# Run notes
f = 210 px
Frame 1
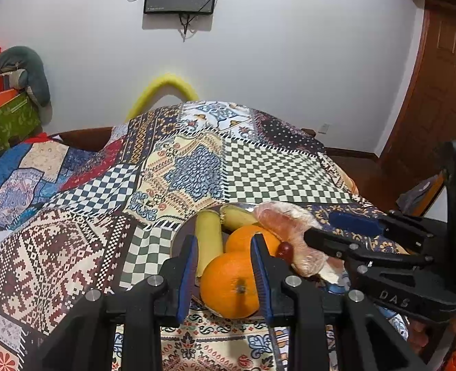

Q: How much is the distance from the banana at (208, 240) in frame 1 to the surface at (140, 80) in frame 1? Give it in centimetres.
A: 125.2
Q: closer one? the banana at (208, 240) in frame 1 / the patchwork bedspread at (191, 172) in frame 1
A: banana
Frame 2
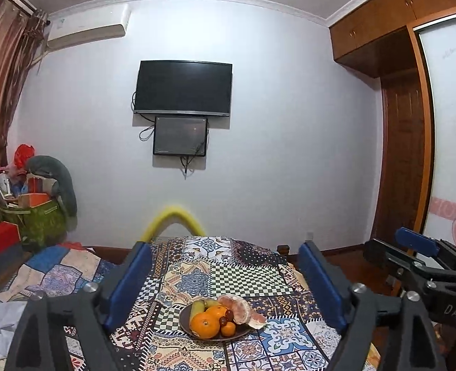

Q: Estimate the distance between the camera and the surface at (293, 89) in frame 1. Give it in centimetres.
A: 135.6
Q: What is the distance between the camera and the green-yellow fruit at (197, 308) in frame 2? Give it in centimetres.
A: 47.2
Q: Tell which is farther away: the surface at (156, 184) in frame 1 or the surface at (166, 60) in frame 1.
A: surface at (166, 60) in frame 1
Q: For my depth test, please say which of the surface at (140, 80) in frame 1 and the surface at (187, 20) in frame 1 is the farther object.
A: surface at (140, 80) in frame 1
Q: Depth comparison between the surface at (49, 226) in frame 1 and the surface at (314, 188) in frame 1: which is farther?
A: surface at (314, 188) in frame 1
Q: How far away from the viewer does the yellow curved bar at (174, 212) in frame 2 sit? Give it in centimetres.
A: 159.4
